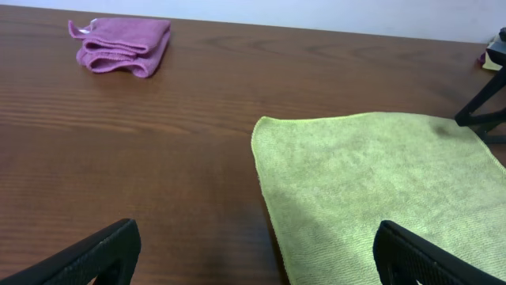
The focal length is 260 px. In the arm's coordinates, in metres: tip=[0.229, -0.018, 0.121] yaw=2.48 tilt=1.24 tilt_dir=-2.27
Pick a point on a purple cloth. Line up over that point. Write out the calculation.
Purple cloth: at (125, 42)
Going straight down, the gripper lands: below the image
Error right in the image ≈ -0.178 m
Error up in the image ≈ 0.316 m
Image right, in the arm's axes = (cos(yaw), sin(yaw)) = (cos(2.48), sin(2.48)) = (-0.789, 0.614)
Image up, in the arm's axes = (-sin(yaw), cos(yaw)) = (-0.614, -0.789)
Move = error right × image right + error up × image up = -0.178 × (-0.789, 0.614) + 0.316 × (-0.614, -0.789) = (-0.054, -0.359) m
Goal = tip + move = (0.229, -0.018) + (-0.054, -0.359) = (0.175, -0.377) m
Length of the move = √((-0.054)² + (-0.359)²) = 0.363 m
Already lined up (within 0.02 m)? 0.363 ≥ 0.02, so no
